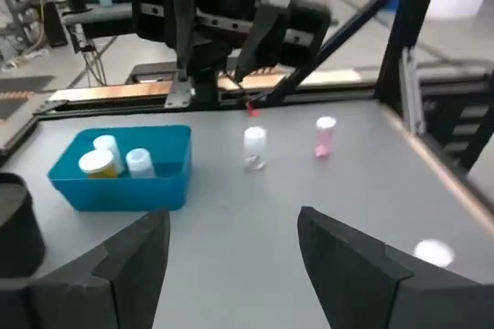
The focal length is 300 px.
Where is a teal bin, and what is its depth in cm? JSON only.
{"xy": [124, 193], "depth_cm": 38.9}
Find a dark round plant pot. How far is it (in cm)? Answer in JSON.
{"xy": [5, 252], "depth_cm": 30.1}
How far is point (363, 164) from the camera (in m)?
0.453
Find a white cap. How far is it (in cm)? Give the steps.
Location: (96, 161)
Edges: (79, 161), (112, 161)
Size in the image = 112 - 79 = 33 px
True size: about 4.7 cm
Depth = focal length * true size / size in the image = 300 * 4.7 / 33 = 42.7 cm
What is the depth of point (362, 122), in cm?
53.9
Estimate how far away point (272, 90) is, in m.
0.600
